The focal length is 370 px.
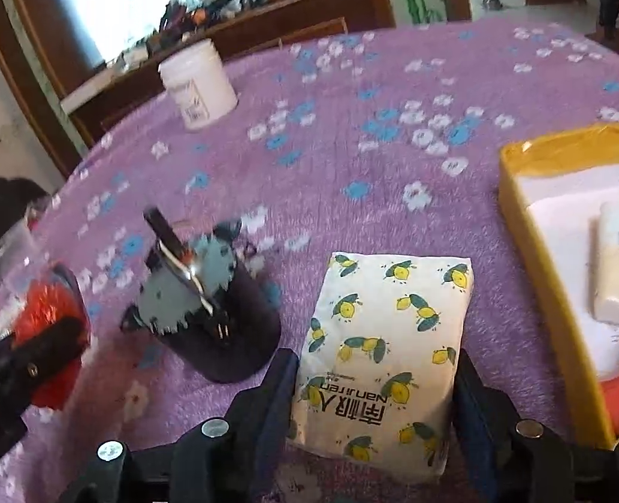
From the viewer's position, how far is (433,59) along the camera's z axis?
40.7 centimetres

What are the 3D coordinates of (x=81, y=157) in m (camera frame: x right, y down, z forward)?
(-1.119, -0.445, 1.493)

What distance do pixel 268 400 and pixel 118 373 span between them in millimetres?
179

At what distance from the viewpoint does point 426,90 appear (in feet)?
1.138

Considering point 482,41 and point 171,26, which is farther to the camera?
point 171,26

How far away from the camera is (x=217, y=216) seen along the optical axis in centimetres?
29.8

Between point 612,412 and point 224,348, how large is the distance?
0.162m

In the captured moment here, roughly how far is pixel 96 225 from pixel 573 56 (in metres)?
0.622

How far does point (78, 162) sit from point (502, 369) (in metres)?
1.872

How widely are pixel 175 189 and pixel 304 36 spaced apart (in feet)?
2.851

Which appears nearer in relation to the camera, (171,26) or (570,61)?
(570,61)

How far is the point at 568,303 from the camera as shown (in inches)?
4.06

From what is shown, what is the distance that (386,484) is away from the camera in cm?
12.1

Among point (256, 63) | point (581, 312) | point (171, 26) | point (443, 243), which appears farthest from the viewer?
point (171, 26)

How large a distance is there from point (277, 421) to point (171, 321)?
0.268ft

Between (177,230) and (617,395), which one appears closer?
(617,395)

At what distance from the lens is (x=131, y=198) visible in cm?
40.7

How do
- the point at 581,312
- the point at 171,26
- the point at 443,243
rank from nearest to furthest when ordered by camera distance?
the point at 581,312, the point at 443,243, the point at 171,26

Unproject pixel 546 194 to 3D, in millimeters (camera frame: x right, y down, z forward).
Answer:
(137, -35, 181)

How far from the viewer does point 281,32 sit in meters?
0.989

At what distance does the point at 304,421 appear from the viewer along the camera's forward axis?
10.3 centimetres

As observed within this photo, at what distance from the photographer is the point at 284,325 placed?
196mm

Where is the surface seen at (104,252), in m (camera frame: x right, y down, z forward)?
(-0.212, 0.000, 0.337)
